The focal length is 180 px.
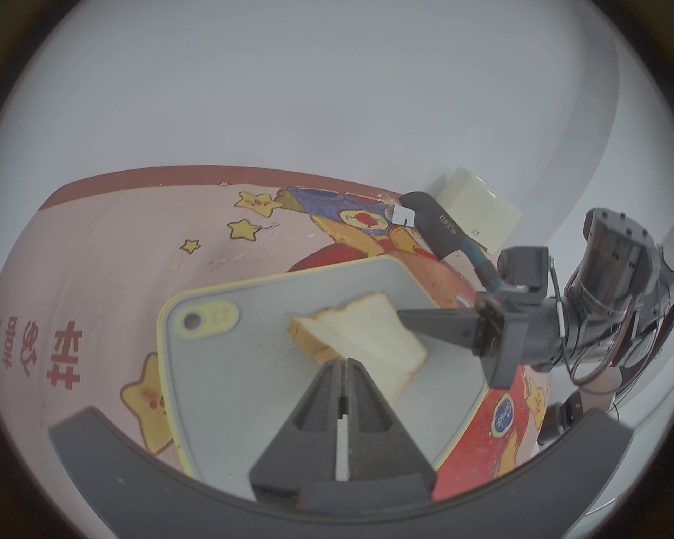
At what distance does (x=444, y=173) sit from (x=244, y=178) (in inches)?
22.88

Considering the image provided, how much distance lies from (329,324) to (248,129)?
35.9 cm

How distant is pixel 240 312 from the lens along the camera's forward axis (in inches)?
4.79

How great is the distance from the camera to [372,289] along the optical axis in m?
0.183

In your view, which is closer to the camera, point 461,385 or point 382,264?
point 461,385

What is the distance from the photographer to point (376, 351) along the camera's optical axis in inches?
4.88

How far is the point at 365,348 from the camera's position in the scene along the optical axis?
0.402 ft

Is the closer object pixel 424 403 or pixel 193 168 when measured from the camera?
pixel 424 403

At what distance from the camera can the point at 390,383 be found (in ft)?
0.363

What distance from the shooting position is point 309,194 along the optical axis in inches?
11.85

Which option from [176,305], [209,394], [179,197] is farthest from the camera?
[179,197]

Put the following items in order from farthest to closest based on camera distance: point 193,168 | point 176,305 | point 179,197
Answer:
point 193,168, point 179,197, point 176,305

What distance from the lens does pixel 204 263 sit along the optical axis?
14.1 centimetres

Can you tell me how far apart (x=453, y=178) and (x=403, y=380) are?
0.565m

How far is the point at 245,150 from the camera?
28.8 centimetres

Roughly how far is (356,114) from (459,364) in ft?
1.481

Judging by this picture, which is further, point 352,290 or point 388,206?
point 388,206

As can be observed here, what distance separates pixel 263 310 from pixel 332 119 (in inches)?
14.70

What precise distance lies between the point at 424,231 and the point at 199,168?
1.423 feet

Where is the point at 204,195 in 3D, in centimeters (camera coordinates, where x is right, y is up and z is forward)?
(-18.0, 9.9, 20.7)

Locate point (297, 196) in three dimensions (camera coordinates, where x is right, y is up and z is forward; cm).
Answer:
(-6.2, 11.7, 28.2)

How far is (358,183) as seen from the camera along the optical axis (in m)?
0.435

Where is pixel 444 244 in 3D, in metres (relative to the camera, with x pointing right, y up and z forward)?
(0.185, 0.040, 0.280)
